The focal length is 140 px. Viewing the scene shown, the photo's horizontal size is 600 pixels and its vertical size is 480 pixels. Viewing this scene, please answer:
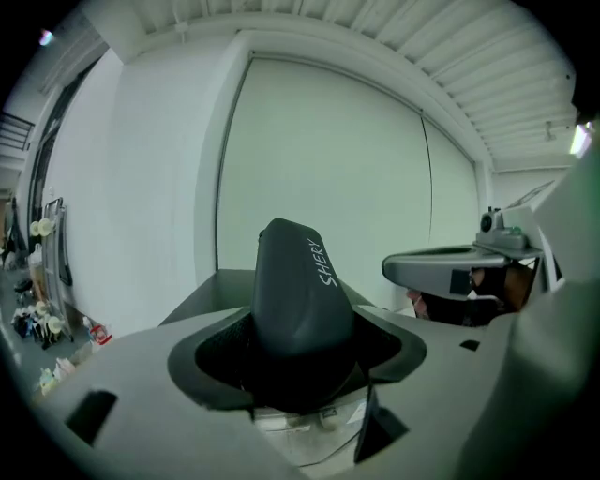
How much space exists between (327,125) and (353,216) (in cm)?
64.7

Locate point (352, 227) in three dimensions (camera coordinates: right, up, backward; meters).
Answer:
(0.342, 0.078, -0.896)

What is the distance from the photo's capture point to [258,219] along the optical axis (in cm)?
78.7

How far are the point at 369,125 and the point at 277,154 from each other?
763 mm

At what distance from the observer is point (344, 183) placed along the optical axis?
33.64 inches

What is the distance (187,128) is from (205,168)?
232mm

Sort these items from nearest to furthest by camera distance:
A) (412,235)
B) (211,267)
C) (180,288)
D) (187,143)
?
(187,143), (180,288), (211,267), (412,235)

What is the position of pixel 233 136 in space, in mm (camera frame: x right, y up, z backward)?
(-406, 624, -700)

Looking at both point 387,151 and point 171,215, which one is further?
point 387,151

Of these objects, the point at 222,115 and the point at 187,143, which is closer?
the point at 187,143

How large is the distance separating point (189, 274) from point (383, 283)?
1262 millimetres

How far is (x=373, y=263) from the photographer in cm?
95.9

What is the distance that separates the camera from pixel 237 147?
714mm

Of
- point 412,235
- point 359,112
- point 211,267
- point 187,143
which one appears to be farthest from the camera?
point 412,235

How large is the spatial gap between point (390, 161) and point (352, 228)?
63.1 centimetres

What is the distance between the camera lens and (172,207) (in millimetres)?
502

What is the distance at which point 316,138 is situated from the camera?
79.2cm

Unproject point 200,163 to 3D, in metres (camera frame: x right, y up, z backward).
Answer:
(-0.440, 0.331, -0.499)

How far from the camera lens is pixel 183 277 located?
53.4 centimetres

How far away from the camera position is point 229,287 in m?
0.296

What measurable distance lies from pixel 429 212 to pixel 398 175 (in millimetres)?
515

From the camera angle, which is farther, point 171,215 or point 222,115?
point 222,115

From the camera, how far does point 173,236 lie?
51.3 cm
